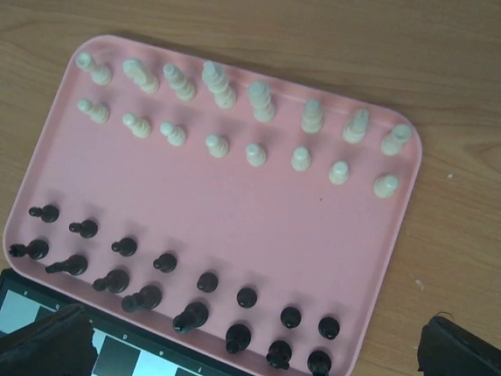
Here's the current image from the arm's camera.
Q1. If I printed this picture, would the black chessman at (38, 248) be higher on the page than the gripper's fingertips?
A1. Yes.

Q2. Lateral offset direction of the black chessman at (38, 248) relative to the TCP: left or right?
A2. My answer: left.

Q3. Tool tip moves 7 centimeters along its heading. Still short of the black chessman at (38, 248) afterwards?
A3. Yes.

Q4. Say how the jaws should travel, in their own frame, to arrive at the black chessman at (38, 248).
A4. You'd move 189 millimeters to the left, 84 millimeters down and 171 millimeters forward.

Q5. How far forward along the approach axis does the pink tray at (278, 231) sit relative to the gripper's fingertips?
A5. 165 millimeters from the fingertips.

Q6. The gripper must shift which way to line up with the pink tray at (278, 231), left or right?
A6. From what I can see, right.

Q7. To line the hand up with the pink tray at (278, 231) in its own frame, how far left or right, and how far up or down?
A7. The alignment correction needed for the pink tray at (278, 231) in gripper coordinates is 14 millimeters to the right and 61 millimeters down.

